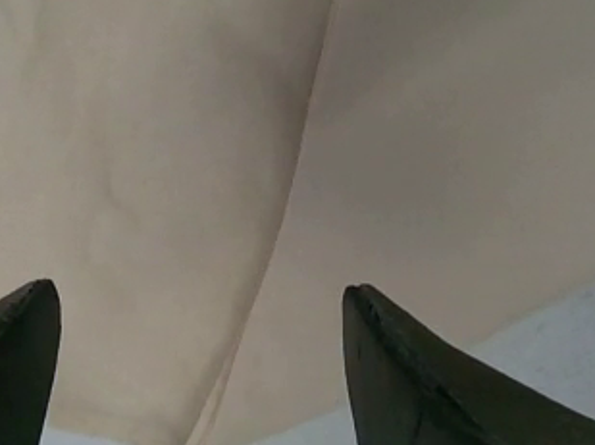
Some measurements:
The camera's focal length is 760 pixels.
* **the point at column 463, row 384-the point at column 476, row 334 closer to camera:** The point at column 463, row 384
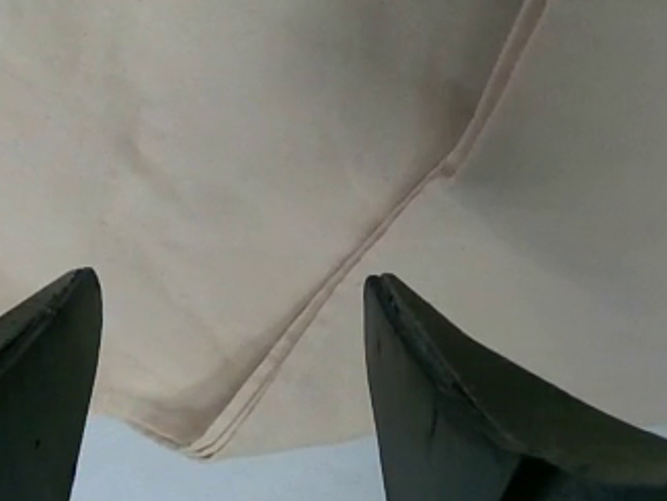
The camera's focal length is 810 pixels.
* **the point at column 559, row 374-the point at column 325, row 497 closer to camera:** The point at column 559, row 374
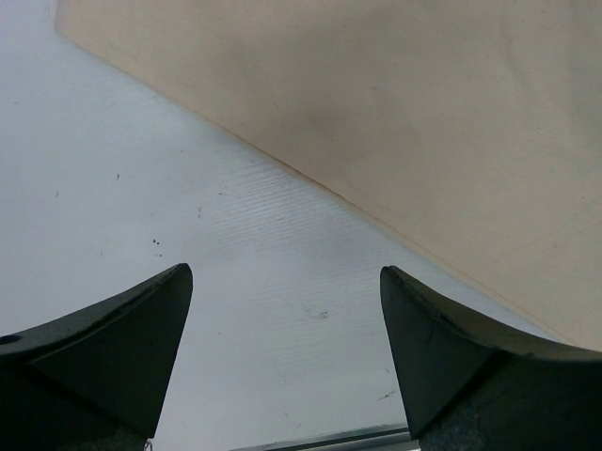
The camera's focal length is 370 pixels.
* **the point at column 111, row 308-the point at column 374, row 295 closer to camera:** The point at column 111, row 308
